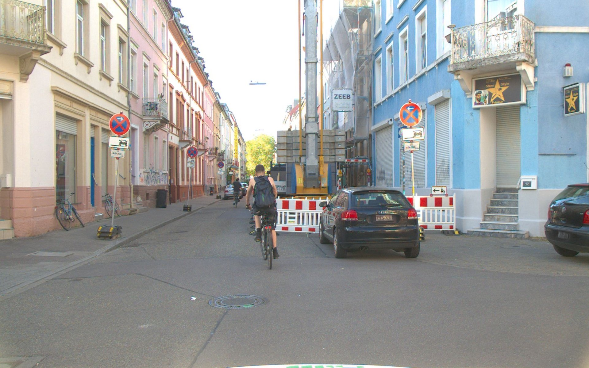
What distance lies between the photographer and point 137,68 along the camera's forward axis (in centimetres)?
2467

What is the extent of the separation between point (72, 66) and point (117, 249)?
6.96 meters

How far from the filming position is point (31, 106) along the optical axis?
1323cm

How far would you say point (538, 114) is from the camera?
12789 mm

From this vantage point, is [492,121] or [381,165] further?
[381,165]

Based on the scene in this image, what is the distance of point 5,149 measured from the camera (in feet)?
43.8

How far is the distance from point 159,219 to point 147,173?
6829 mm

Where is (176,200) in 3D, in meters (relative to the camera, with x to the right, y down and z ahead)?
(-8.74, 1.29, 35.30)

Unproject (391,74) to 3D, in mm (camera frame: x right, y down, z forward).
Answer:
(4242, -4661, 22699)

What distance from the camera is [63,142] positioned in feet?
56.3

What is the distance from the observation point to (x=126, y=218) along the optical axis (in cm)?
1984

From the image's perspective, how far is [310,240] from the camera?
13.9 m

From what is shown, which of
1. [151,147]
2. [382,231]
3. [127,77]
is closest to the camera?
[382,231]

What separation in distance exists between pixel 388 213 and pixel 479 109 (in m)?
5.77

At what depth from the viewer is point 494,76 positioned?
13341 millimetres

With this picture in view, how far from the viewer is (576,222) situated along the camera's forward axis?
29.3 feet

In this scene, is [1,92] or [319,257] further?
[1,92]

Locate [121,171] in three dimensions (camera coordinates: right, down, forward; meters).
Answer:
(-8.19, -0.40, 22.75)

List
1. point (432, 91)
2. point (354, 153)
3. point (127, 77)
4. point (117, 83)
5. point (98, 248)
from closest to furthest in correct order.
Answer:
point (98, 248), point (432, 91), point (117, 83), point (127, 77), point (354, 153)

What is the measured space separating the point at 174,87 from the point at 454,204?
26165mm

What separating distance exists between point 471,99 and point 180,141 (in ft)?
88.5

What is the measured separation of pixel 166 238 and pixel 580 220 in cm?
1087

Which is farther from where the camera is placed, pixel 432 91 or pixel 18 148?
pixel 432 91
